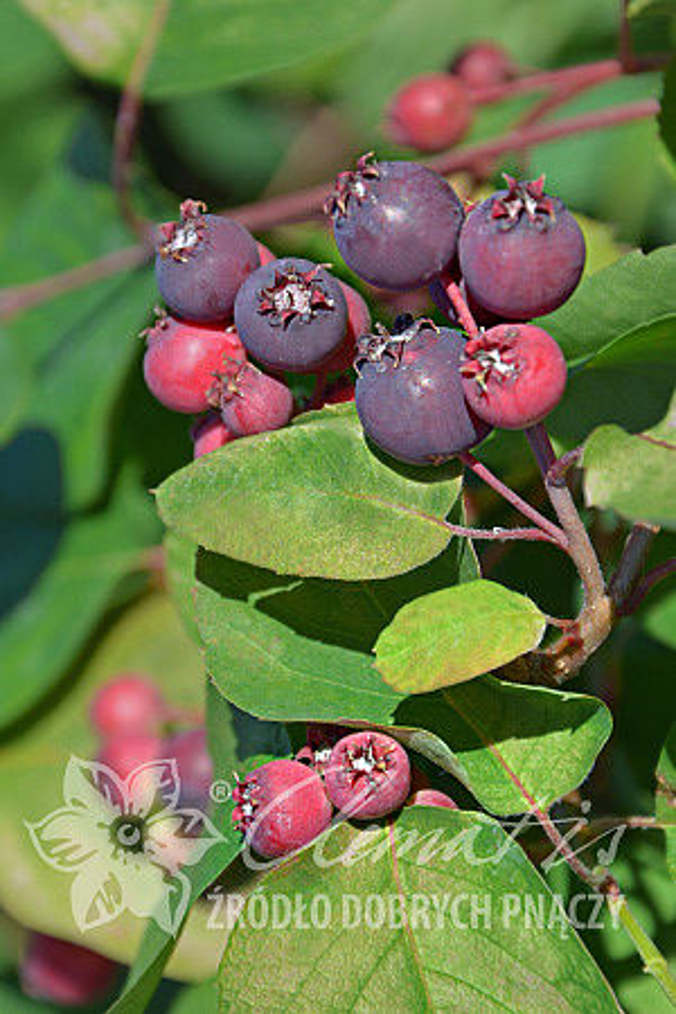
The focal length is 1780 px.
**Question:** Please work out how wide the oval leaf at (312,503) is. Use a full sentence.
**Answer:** The physical width of the oval leaf at (312,503) comes out to 0.013 m.

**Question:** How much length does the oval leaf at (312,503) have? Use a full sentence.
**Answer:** The span of the oval leaf at (312,503) along its longest direction is 0.022 m.

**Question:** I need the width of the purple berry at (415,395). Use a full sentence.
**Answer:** The purple berry at (415,395) is approximately 0.010 m in width.

